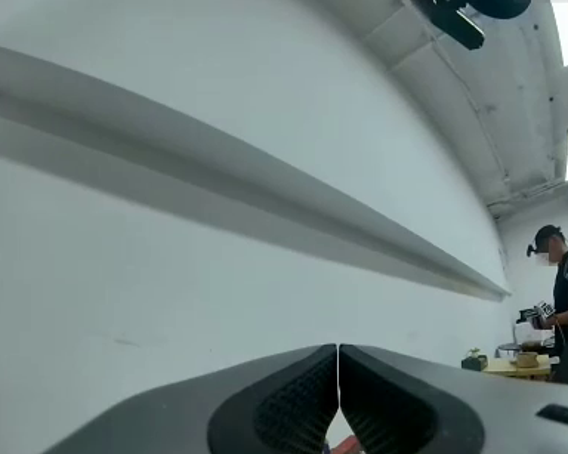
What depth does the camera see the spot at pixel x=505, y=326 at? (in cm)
230.4 centimeters, roughly.
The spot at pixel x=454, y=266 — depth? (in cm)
That's 126.7 centimeters.
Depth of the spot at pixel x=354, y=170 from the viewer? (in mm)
721 millimeters from the camera.
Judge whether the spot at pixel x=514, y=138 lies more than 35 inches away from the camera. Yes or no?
Yes
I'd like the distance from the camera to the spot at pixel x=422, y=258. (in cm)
Roughly 114.4 centimeters.
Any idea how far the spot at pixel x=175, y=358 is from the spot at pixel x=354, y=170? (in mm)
Best guess: 724 millimeters.
